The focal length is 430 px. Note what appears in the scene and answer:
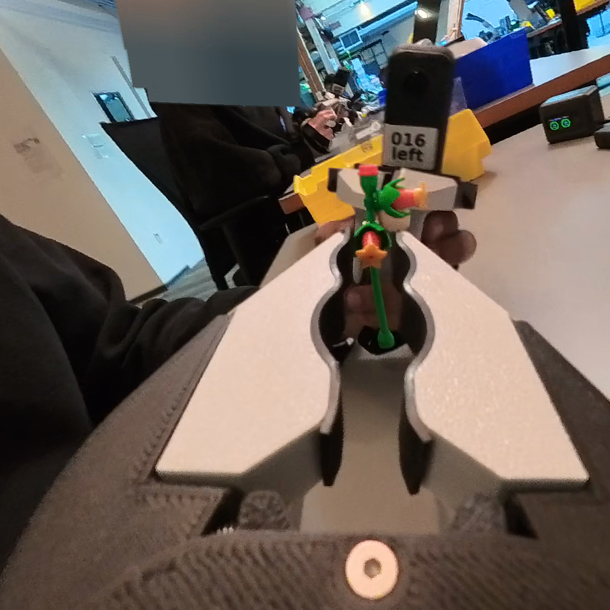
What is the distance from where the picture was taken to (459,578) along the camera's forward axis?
0.162 ft

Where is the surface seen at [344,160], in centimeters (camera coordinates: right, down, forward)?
(7.8, -26.4, 75.2)

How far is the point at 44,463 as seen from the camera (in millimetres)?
342

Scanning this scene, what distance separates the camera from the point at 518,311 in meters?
0.299

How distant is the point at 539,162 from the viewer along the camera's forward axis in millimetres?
546

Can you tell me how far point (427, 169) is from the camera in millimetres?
296

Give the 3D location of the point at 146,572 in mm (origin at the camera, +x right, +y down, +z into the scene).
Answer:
(-17, 30, 56)

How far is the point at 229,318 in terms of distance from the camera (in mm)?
99

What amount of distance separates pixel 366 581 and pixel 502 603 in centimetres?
1.6

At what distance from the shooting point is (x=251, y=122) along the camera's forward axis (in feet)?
3.845

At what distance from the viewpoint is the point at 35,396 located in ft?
1.168

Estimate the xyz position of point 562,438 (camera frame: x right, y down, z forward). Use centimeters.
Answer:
(4.2, 2.1, 6.5)

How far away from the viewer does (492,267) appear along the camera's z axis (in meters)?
0.371
